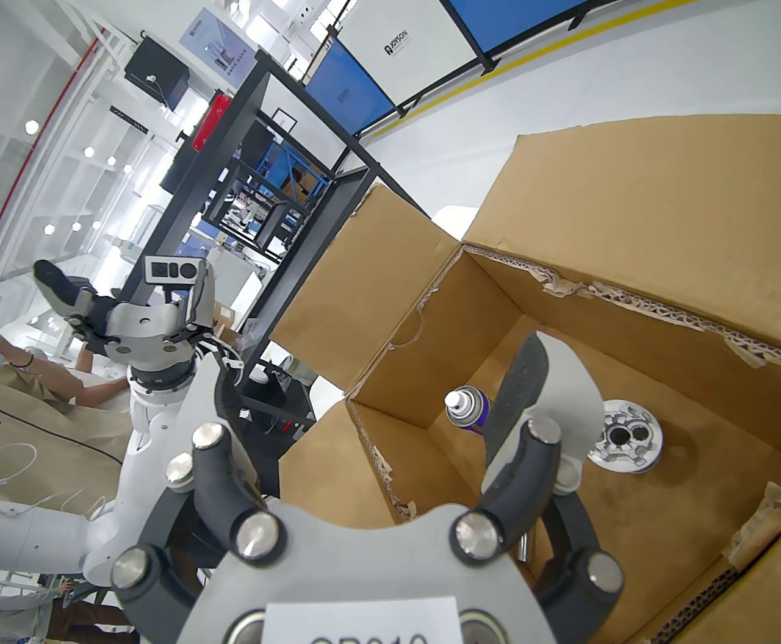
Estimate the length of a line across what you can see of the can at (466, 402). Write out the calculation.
Physical size ~ 4.3 cm
Endpoints: (460, 428), (471, 387)
Size in the image = sqrt((471 - 460)**2 + (428 - 387)**2) = 42 px
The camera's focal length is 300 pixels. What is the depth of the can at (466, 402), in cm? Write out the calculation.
Depth = focal length * physical size / size in the image = 300 * 4.3 / 42 = 30.7 cm
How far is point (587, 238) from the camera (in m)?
0.21
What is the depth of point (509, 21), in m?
1.83
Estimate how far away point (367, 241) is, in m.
0.34
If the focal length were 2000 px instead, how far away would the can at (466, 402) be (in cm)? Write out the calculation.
Depth = focal length * physical size / size in the image = 2000 * 4.3 / 42 = 204.8 cm
